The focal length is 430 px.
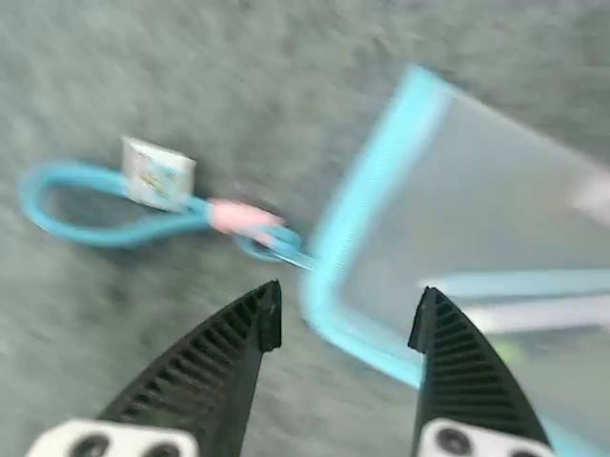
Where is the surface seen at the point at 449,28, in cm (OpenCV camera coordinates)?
(6.3, -9.4, 20.1)

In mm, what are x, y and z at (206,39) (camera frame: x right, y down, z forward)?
(-52, -92, 210)

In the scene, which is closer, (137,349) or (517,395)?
(517,395)

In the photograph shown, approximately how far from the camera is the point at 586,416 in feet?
0.67

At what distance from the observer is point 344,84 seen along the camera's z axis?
206 mm

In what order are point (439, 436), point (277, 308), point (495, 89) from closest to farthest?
point (439, 436), point (277, 308), point (495, 89)

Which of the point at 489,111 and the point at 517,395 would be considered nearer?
the point at 517,395

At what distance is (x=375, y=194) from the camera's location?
208 millimetres

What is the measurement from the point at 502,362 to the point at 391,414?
132mm

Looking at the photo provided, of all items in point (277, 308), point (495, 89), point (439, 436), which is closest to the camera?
point (439, 436)

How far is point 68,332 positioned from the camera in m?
0.23

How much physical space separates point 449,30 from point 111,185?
179mm

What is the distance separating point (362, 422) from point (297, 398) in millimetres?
34

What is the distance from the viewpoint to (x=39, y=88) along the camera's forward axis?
219 millimetres

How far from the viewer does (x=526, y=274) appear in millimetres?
203

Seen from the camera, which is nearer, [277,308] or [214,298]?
[277,308]

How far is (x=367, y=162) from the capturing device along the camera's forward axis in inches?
8.15

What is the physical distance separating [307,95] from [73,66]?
11.9 cm

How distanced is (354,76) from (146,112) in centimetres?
10.4

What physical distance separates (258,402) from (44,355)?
11.9cm

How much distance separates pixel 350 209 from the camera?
20.9 centimetres

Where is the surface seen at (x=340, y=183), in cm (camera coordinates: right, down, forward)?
(1.3, -2.2, 20.9)

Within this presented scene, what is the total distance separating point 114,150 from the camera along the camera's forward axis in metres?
0.22
